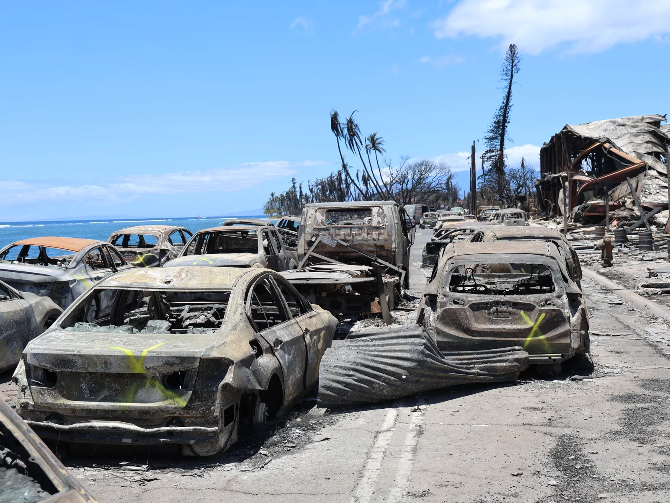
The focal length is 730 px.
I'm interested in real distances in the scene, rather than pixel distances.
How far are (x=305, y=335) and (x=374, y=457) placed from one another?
5.48ft

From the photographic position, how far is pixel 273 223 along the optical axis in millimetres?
28672

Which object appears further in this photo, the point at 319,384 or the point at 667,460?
the point at 319,384

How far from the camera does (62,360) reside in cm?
532

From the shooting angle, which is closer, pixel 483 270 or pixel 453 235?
pixel 483 270

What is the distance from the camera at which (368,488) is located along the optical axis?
4.95 m

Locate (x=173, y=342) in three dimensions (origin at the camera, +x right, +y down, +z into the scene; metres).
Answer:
(-1.22, 0.68, 5.49)

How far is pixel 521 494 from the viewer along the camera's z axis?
4.72 meters

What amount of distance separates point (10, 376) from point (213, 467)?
14.9 ft

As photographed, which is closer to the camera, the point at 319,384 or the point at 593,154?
the point at 319,384

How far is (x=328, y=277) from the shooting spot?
1080 centimetres

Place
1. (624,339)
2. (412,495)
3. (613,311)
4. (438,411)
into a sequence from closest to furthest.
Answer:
(412,495)
(438,411)
(624,339)
(613,311)

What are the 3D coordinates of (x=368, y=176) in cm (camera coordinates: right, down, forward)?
(352, -778, 7612)

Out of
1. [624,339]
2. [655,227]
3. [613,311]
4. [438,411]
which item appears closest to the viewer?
[438,411]

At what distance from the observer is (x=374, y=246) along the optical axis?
46.3ft

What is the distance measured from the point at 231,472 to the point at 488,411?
2681mm

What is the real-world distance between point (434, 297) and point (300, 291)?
3.06 meters

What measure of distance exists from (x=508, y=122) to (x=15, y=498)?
7757 cm

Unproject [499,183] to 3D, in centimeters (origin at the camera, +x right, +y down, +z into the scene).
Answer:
(1582, -653, 7025)

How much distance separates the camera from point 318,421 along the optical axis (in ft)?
22.0

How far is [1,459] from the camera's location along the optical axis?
3113 mm

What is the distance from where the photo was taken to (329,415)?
22.8 feet

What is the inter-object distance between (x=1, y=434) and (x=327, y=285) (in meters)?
7.86
